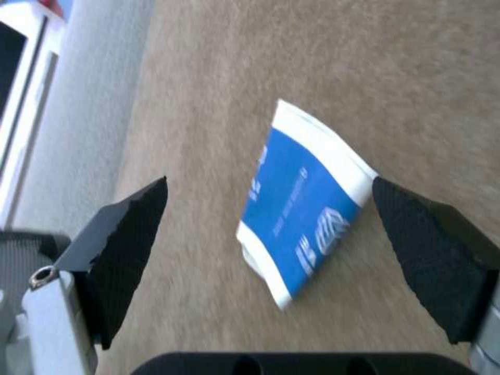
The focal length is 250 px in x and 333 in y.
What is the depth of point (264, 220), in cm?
23.5
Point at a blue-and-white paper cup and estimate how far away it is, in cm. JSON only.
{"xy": [311, 183], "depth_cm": 20.4}
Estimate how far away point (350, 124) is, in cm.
21.7
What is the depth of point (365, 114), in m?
0.210
